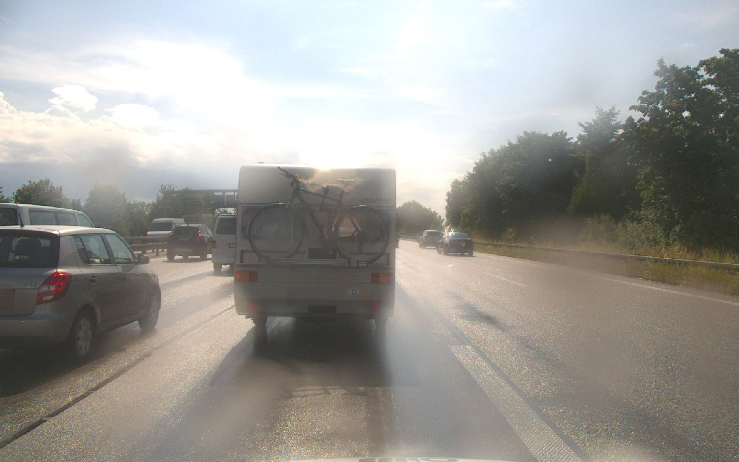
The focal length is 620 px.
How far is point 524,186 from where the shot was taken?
48.6 metres

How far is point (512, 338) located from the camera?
894 centimetres

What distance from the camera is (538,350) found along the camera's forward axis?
811 cm

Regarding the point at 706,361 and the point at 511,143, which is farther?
the point at 511,143

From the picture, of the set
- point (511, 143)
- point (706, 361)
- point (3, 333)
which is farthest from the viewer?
point (511, 143)

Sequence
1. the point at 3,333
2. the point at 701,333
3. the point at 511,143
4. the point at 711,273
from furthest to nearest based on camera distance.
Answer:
the point at 511,143 → the point at 711,273 → the point at 701,333 → the point at 3,333

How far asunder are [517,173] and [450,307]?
37.1m

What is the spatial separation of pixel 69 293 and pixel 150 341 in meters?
2.02

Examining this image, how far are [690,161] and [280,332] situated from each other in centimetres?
2326

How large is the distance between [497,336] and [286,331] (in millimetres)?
3194

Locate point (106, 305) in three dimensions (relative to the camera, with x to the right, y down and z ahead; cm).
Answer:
(-320, 89, 741)

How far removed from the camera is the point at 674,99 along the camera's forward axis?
2806 centimetres

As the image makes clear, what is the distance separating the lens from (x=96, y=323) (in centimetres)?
739

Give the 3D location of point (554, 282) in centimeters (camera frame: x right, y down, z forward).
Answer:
(563, 164, 1959)

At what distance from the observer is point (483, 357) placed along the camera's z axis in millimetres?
7634

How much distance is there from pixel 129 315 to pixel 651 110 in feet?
85.2

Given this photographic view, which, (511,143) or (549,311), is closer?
(549,311)

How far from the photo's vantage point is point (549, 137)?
46492 mm

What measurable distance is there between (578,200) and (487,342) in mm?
33485

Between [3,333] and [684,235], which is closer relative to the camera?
[3,333]

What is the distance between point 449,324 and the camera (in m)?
10.3

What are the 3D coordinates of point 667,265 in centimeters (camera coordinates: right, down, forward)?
(1002, 124, 2130)

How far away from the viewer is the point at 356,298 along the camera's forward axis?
26.5 feet
